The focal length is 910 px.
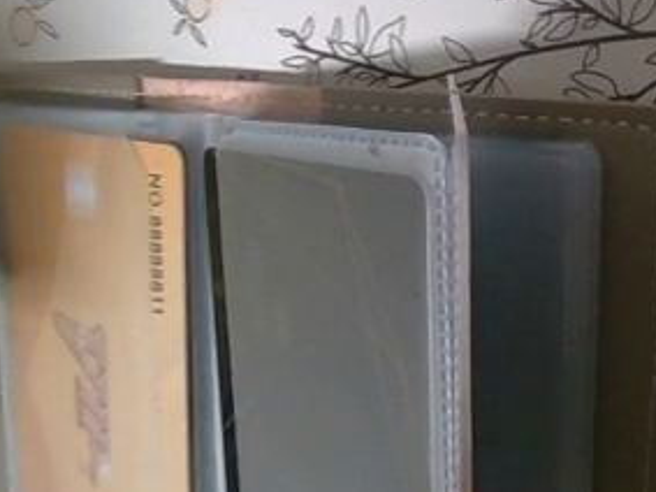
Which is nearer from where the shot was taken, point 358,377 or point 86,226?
point 358,377

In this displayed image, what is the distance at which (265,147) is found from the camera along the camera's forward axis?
0.134 metres

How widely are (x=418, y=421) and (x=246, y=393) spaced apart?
0.113 ft

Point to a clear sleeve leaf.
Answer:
[450, 321]

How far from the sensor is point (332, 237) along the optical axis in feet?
0.417

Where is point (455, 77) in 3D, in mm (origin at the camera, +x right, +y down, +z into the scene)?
(18, -24, 127)

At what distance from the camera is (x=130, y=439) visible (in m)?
0.170

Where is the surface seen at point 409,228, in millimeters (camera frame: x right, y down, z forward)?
(11, -2, 118)

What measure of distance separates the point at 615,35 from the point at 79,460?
0.424 feet

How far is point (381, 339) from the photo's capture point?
124mm

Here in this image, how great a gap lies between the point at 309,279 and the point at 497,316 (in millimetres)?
29

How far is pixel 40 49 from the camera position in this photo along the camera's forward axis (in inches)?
7.50

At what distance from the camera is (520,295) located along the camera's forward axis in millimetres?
116

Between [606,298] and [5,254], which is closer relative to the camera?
[606,298]

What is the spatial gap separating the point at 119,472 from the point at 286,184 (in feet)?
0.239

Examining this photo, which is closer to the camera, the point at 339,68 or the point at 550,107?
the point at 550,107

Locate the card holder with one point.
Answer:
(631, 298)

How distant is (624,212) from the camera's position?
0.110 m

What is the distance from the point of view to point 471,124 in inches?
4.76

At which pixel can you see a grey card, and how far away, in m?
(330,344), 0.131 m
